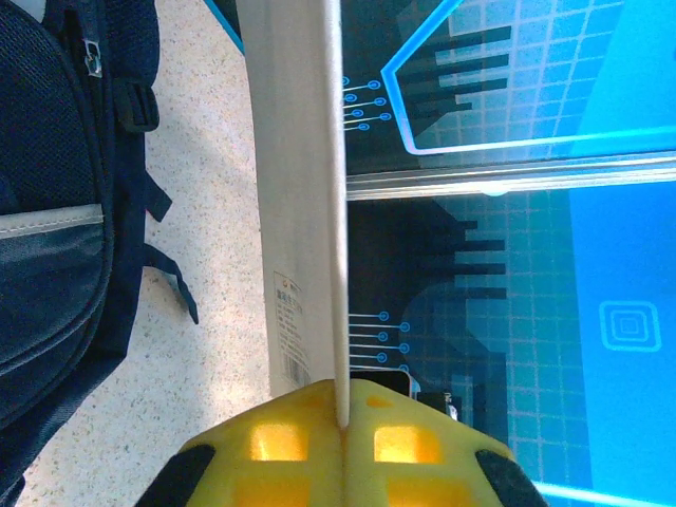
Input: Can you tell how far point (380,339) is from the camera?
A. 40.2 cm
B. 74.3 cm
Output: B.
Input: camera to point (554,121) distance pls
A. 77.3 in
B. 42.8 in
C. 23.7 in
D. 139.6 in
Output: C.
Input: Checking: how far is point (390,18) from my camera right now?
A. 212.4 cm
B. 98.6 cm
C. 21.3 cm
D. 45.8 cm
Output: D.
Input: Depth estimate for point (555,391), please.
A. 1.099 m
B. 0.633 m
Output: B.
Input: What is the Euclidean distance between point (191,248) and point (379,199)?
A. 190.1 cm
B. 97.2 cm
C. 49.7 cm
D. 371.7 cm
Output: C.
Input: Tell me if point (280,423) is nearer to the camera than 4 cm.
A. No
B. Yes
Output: A.
